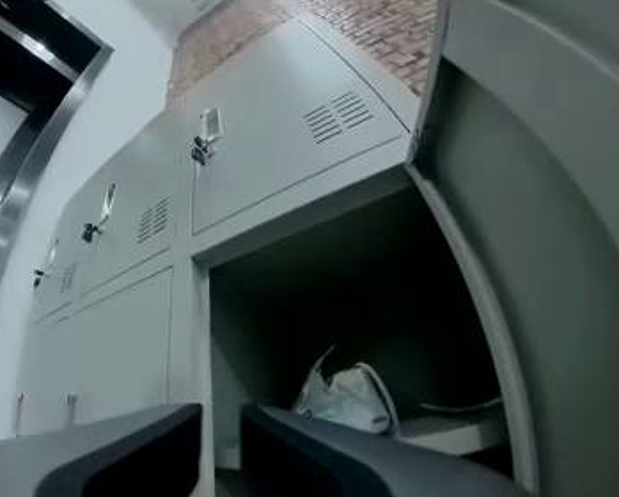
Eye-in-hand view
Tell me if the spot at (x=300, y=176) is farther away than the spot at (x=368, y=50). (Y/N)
N

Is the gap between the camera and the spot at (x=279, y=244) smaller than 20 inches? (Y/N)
Y

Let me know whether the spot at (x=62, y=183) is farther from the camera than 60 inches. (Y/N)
N

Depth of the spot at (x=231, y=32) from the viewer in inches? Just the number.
68.4

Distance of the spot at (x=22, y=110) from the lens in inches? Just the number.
28.6

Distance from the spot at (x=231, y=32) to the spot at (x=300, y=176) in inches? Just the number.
87.2

